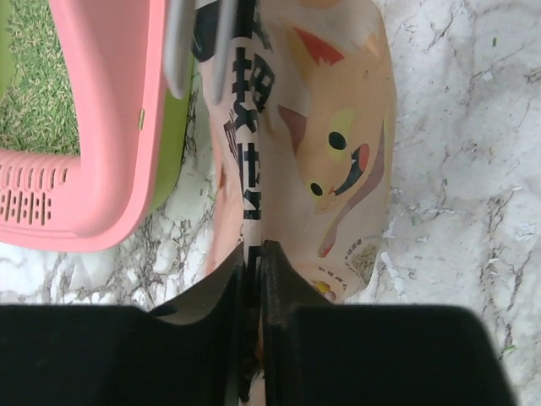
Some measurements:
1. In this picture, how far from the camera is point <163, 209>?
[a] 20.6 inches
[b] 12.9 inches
b
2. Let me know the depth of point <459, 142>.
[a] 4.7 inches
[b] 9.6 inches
b
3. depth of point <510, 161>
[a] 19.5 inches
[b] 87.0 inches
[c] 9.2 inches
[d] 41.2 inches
c
